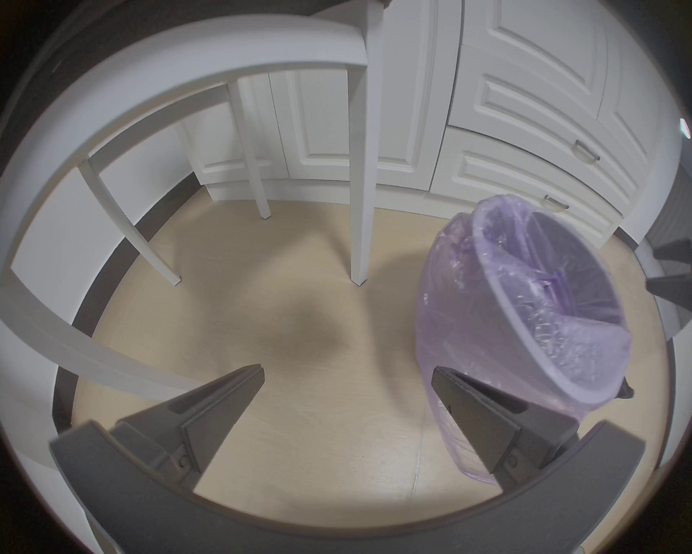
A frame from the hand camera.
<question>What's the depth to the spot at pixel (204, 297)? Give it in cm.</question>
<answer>It's about 38.7 cm away.</answer>
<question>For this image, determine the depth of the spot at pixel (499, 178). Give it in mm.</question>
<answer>About 359 mm.</answer>
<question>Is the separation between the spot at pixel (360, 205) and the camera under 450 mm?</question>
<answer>yep</answer>
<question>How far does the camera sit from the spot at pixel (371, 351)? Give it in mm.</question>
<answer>Roughly 314 mm.</answer>
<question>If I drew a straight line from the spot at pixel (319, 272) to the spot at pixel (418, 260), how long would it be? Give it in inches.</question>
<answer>Approximately 9.2 in.</answer>
